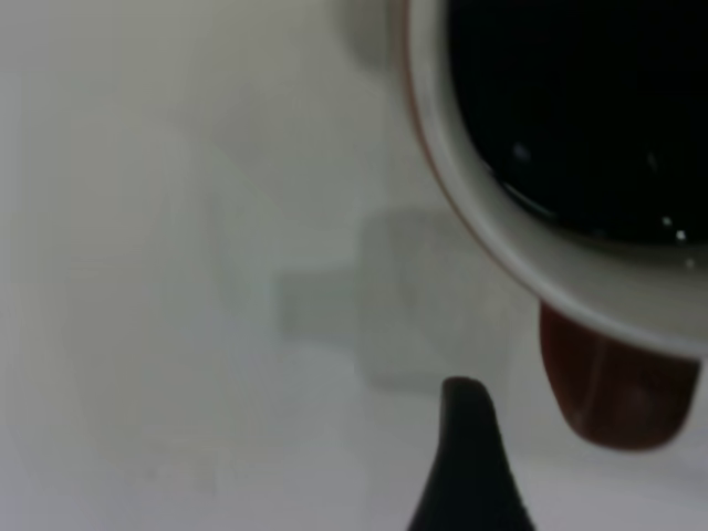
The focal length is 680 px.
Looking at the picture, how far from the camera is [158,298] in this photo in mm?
220

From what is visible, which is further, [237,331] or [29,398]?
[29,398]

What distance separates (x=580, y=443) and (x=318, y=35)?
0.485ft

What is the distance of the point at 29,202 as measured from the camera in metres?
0.212

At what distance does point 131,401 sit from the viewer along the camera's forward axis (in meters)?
0.239

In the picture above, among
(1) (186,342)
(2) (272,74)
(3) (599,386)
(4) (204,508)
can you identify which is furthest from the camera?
(4) (204,508)

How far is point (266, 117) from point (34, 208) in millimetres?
82

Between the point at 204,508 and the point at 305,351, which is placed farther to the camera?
the point at 204,508

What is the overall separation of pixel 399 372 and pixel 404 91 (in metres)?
0.089

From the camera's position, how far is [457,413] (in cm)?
10.6

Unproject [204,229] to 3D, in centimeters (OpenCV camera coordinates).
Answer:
(-4.8, -1.4, 20.8)

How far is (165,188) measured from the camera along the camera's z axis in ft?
0.669

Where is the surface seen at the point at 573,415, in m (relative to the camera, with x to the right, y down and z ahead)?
(0.066, 0.044, 0.212)

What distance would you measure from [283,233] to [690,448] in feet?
0.469

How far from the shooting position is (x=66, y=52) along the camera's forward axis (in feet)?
0.623

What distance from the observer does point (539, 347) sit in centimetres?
20.7

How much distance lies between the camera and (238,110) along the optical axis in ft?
0.624

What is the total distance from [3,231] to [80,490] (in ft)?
0.347

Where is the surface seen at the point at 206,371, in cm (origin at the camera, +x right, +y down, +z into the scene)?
(-5.2, 3.3, 23.0)

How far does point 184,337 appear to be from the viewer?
225 millimetres

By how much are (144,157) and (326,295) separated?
68mm

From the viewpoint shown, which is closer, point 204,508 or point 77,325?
point 77,325

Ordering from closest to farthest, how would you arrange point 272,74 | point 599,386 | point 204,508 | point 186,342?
point 272,74 < point 599,386 < point 186,342 < point 204,508
